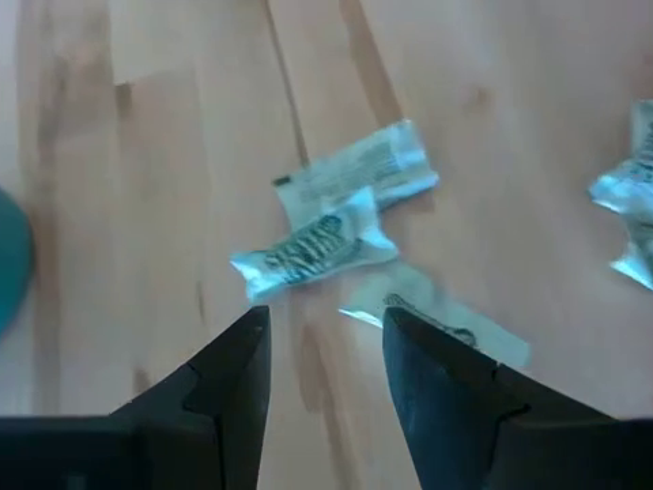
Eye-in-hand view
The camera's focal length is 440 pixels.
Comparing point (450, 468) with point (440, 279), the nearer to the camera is point (450, 468).
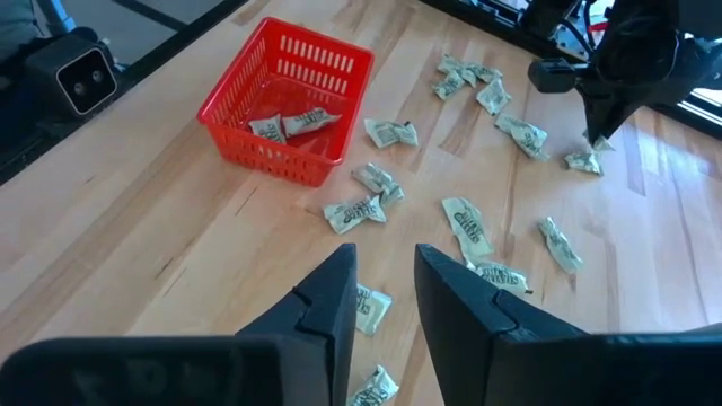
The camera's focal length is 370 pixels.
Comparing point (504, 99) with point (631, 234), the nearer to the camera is point (631, 234).
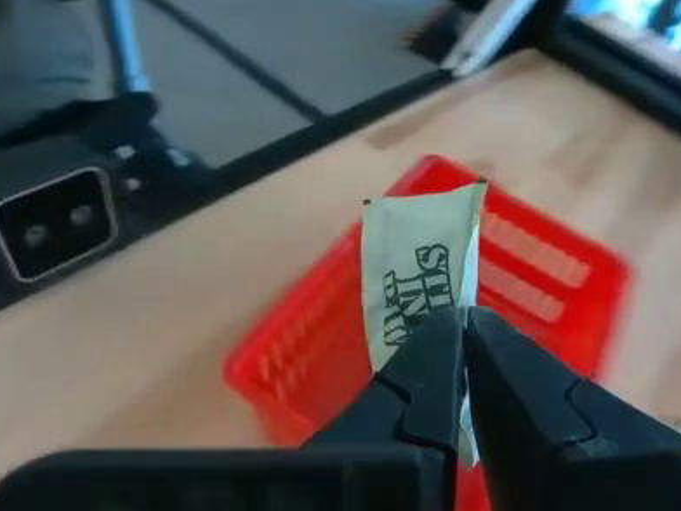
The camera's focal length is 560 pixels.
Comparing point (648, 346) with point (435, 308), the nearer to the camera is point (435, 308).
